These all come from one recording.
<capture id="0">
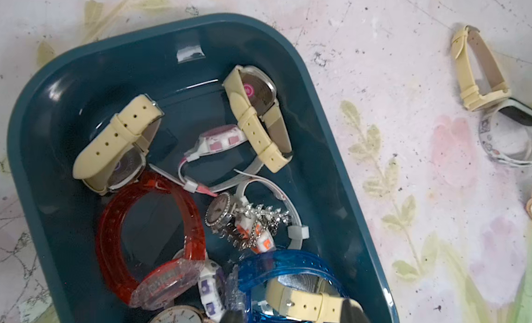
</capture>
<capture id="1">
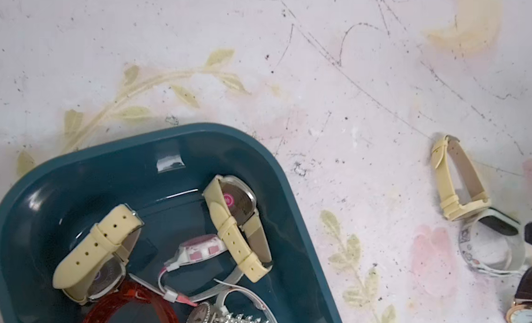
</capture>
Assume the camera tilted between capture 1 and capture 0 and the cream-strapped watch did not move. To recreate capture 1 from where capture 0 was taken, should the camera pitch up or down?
up
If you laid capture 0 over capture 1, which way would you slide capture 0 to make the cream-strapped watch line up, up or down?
down
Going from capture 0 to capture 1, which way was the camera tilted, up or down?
up
